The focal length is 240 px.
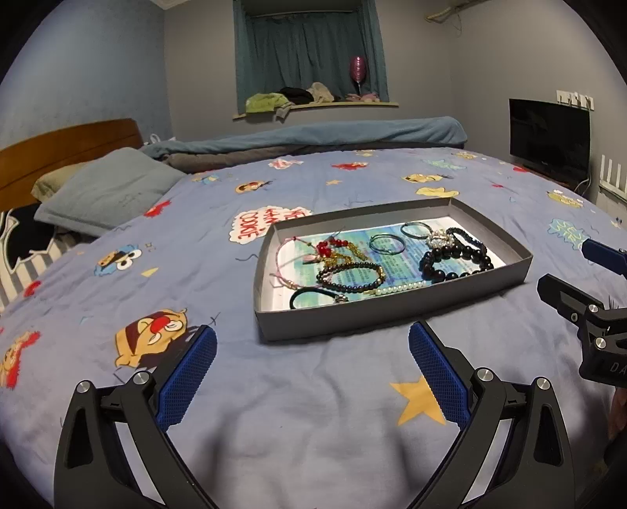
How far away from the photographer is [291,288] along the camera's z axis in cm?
25.8

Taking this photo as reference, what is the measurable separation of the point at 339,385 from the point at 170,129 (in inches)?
100.43

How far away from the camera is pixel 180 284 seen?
0.938ft

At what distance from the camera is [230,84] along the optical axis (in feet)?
5.710

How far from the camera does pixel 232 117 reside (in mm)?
1920

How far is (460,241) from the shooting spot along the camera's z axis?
0.909 ft

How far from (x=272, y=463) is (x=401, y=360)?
117 mm

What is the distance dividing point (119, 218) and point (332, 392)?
27.86 inches

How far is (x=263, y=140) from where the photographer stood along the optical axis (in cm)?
107.3

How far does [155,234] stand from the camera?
43.3 centimetres

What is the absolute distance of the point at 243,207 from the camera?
0.521 m

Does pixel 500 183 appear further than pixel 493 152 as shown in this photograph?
No

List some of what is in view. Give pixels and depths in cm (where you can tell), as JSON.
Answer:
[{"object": "blue cartoon-print bedspread", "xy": [274, 392], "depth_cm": 14.9}, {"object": "pearl strand", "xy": [400, 289]}, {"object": "black bead bracelet", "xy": [455, 262]}, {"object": "dark hair tie", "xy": [314, 298]}, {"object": "shallow grey box", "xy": [392, 315], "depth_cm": 19.1}, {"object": "rolled blanket", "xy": [314, 135], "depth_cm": 108.7}]

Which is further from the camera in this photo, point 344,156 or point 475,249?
point 344,156

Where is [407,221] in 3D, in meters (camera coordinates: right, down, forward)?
(0.147, -0.058, 0.352)

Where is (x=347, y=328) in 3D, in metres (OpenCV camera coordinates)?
(0.028, 0.058, 0.194)

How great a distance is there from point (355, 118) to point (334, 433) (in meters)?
2.438

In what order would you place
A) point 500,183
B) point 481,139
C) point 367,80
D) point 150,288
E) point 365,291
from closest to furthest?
point 365,291 → point 150,288 → point 500,183 → point 481,139 → point 367,80
